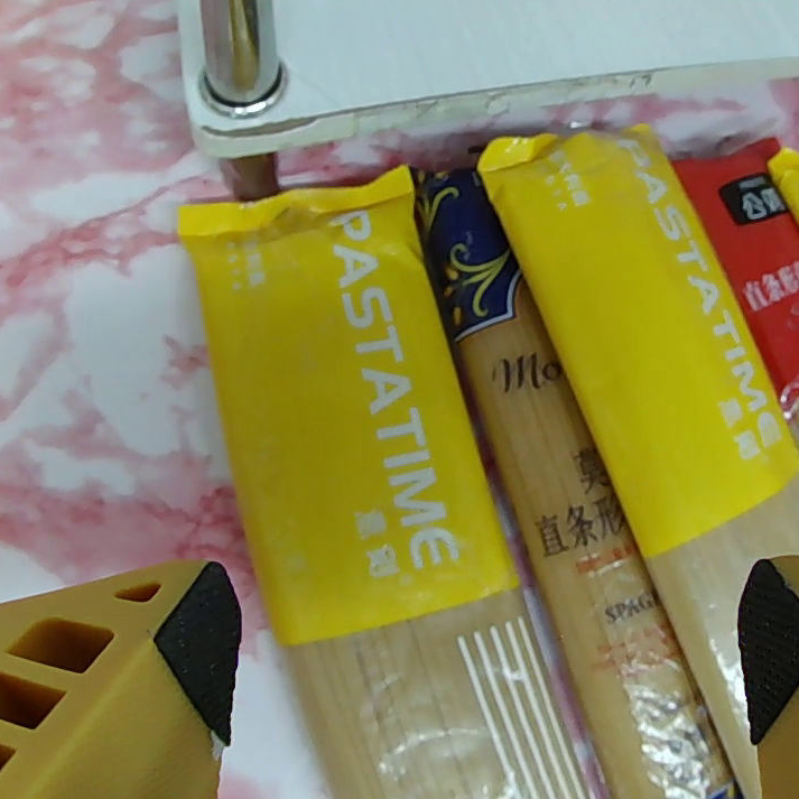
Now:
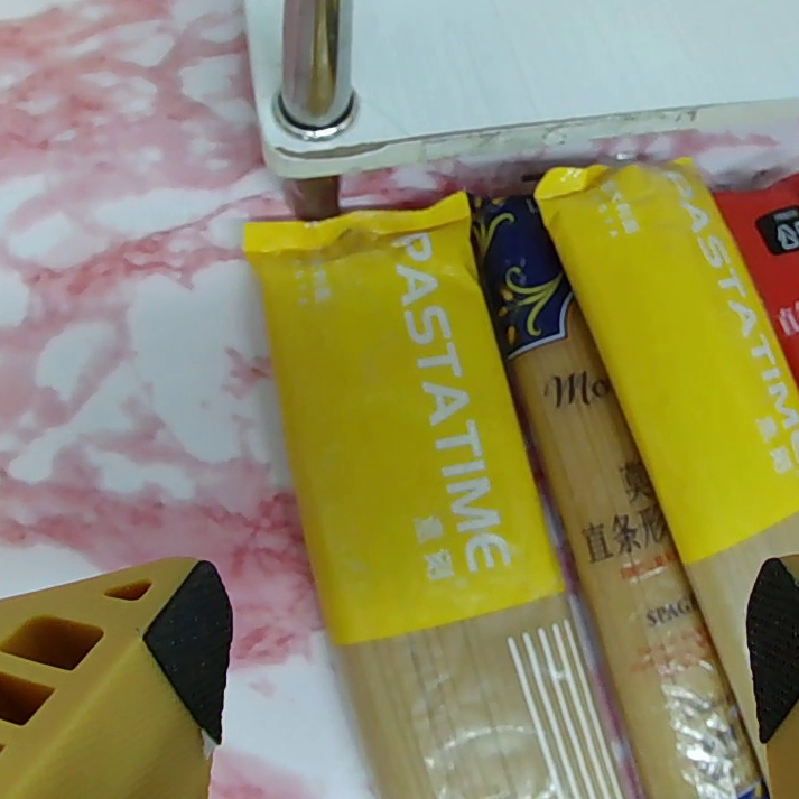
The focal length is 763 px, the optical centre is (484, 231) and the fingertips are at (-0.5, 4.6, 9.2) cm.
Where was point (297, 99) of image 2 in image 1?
[221, 75]
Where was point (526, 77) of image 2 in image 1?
[466, 44]
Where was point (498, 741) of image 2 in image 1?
[451, 744]
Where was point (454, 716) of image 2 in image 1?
[404, 719]
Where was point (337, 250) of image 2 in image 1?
[274, 231]
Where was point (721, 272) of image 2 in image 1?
[680, 245]
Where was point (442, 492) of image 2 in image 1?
[384, 484]
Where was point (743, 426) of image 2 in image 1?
[706, 409]
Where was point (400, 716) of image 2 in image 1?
[347, 719]
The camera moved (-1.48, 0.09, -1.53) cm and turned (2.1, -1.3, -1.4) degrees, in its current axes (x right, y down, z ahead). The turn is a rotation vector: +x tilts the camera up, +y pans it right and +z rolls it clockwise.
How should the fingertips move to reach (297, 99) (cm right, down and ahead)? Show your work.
In image 1: (221, 75)
Lens distortion: too large to triangulate
Depth by eye ≈ 24.3 cm
Right of the camera ≈ -6.2 cm
Down from the camera ≈ -4.3 cm
From the fingertips = (right, down, depth) - fingertips = (-6.2, -4.3, 24.3) - (-0.5, 4.6, 9.2) = (-5.7, -8.9, 15.1) cm
Between the fingers? no
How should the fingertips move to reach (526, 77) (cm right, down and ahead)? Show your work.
In image 1: (466, 44)
Lens distortion: small
With the camera's turn undone = (466, 44) rotated by (-2.1, 1.3, 1.4) degrees = (488, 73)
Parallax in x = 488 - 526 = -38 px
Pixels from centre = 488 - 484 = 4 px
Depth = (focal length · move right - pixels from centre · move ahead) / parallax = (763 · (-1.48) - 4 · (-1.53)) / (-38) = (-1129.24 - (-6.12)) / (-38) = -1123.12 / (-38) = 29.6 cm
Right of the camera = (x - centre x) · depth / focal length = (526 - 484) · 29.6 / 763 = 1.6 cm
Down from the camera = (y - centre y) · depth / focal length = (77 - 231) · 29.6 / 763 = -6.0 cm
From the fingertips = (right, down, depth) - fingertips = (1.6, -6.0, 29.6) - (-0.5, 4.6, 9.2) = (2.1, -10.6, 20.4) cm
Between the fingers? no
